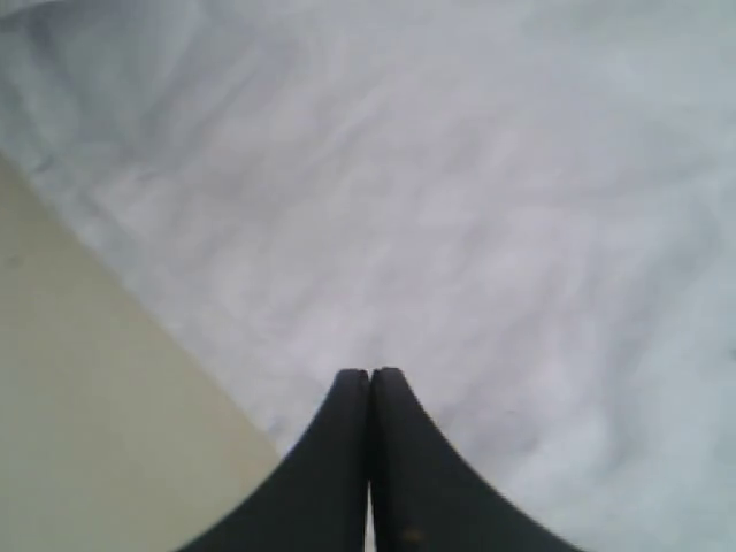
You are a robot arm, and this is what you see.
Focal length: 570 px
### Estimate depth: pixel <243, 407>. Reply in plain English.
20.5 cm, roughly.

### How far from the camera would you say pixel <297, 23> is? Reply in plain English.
It's about 18.2 cm away.

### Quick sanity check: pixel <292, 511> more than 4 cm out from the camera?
yes

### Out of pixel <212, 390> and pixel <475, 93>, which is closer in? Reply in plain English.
It's pixel <475, 93>.

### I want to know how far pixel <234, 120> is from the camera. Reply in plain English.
I'd say 19.3 cm.

